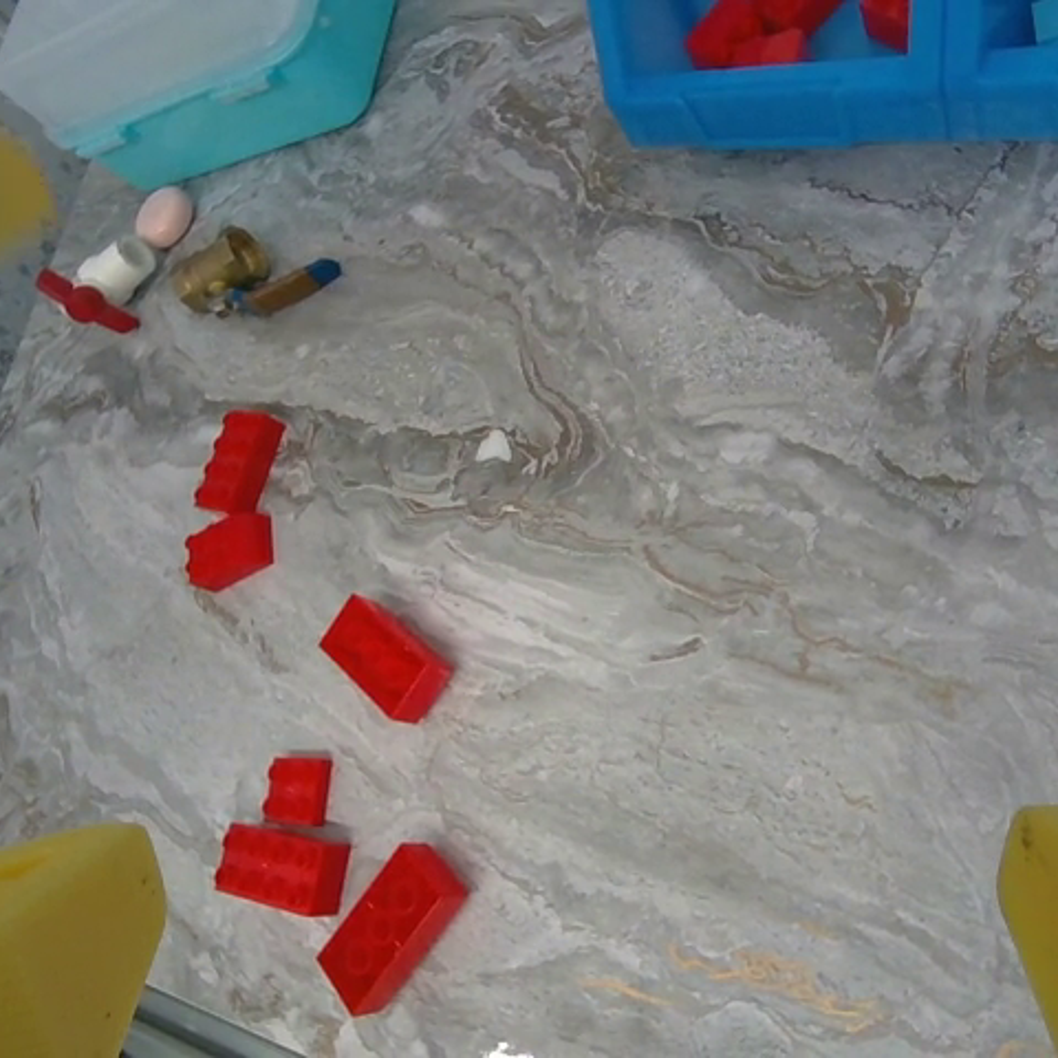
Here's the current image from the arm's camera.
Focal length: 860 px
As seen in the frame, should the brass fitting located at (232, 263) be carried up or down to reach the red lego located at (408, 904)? down
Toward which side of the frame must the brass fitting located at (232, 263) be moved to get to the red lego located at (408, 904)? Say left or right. right
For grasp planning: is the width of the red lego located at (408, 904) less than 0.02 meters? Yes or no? no
